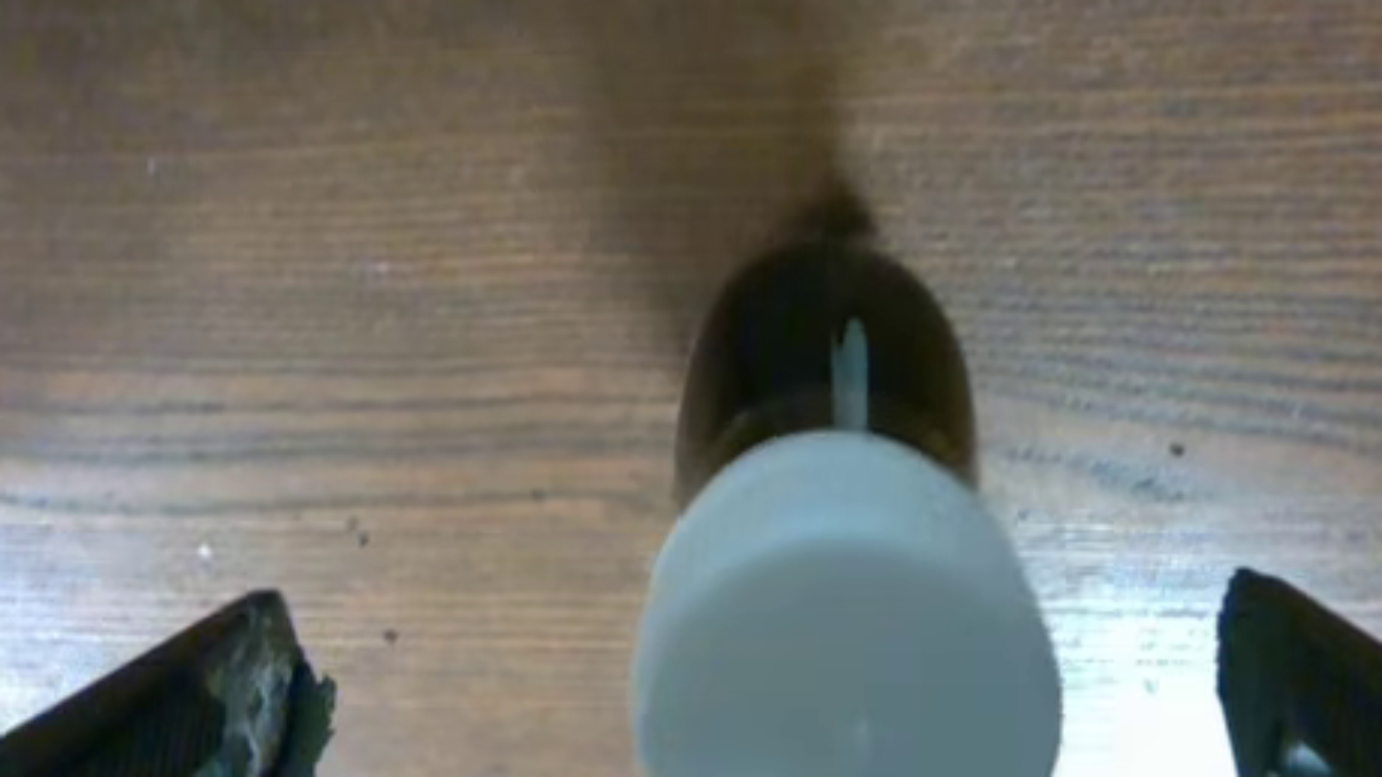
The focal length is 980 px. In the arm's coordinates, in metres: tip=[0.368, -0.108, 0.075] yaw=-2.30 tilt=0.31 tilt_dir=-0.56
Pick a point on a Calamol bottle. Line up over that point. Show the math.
Calamol bottle: at (844, 697)
Spot straight below the gripper: (747, 425)
Error right in the image ≈ 0.011 m
Error up in the image ≈ 0.012 m (measured parallel to the ground, though from here the point appears below the landing spot)
Image right, in the arm's axes = (cos(yaw), sin(yaw)) = (cos(-2.30), sin(-2.30)) = (-0.666, -0.746)
Image up, in the arm's axes = (-sin(yaw), cos(yaw)) = (0.746, -0.666)
Move = error right · image right + error up · image up = 0.011 · (-0.666, -0.746) + 0.012 · (0.746, -0.666) = (0.002, -0.016) m
Target = tip + move = (0.368, -0.108) + (0.002, -0.016) = (0.370, -0.124) m
Length of the move = √(0.002² + (-0.016)²) = 0.016 m
Lined up before the move (within 0.02 m)? 0.016 < 0.02, so yes
